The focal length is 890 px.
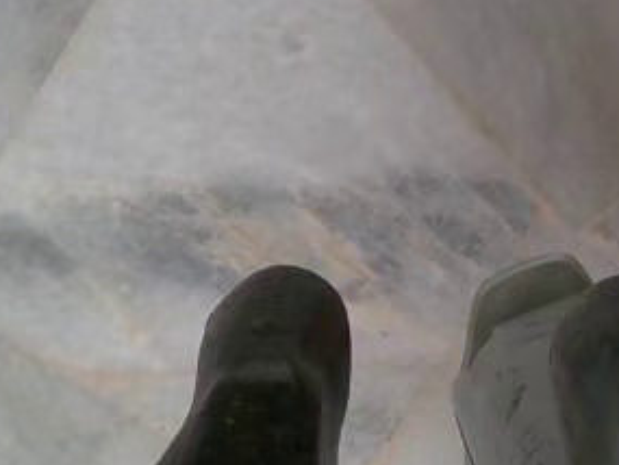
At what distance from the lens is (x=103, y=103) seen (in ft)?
1.887

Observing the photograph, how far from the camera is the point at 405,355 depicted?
537mm

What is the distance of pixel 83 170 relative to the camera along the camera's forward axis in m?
0.576

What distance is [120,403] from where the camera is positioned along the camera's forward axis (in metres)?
0.567

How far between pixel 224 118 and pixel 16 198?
0.144 metres

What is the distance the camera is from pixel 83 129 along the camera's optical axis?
1.892 feet

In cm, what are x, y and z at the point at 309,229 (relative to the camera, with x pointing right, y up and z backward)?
(0.2, 0.1, -55.1)

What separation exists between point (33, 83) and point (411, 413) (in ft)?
1.043

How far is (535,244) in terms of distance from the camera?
1.733ft

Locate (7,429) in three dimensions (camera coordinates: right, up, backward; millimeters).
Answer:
(-192, -127, -578)

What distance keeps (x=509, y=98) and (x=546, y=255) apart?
9.9cm

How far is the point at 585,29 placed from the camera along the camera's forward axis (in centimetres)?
52.7

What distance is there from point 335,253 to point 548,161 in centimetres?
14.2

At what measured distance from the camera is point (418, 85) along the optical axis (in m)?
0.543

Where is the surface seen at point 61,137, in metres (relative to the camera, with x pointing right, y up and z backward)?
(-0.155, 0.059, -0.579)

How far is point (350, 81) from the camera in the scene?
21.63 inches

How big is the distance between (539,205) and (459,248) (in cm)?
5.6

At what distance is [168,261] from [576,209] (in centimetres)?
25.6
